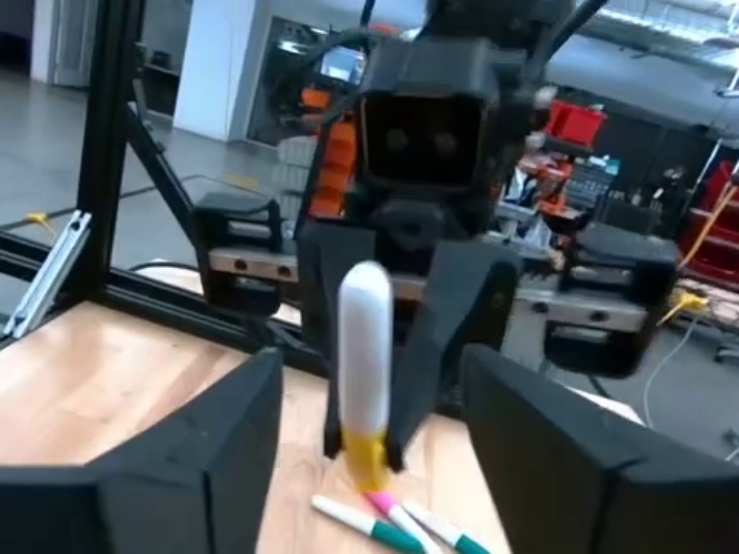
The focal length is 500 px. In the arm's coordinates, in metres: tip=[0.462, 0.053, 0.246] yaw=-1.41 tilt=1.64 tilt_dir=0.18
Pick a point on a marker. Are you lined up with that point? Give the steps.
Marker: at (373, 528)
Spot straight below the gripper: (367, 363)
Gap right in the picture ≈ 0.090 m
Gap up in the picture ≈ 0.210 m, ignoring height (the point only appears below the landing spot because of the viewpoint)
Picture right, in the arm's axes = (cos(yaw), sin(yaw)) = (cos(-1.41), sin(-1.41)) = (0.160, -0.987)
Picture up, in the arm's axes = (-sin(yaw), cos(yaw)) = (0.987, 0.160)
Move = gap right × picture right + gap up × picture up = 0.090 × (0.160, -0.987) + 0.210 × (0.987, 0.160) = (0.222, -0.055) m
Target = tip + move = (0.462, 0.053) + (0.222, -0.055) = (0.684, -0.002) m
Distance to move = √(0.222² + (-0.055)²) = 0.229 m
Lined up (within 0.02 m)? 0.229 ≥ 0.02, so no
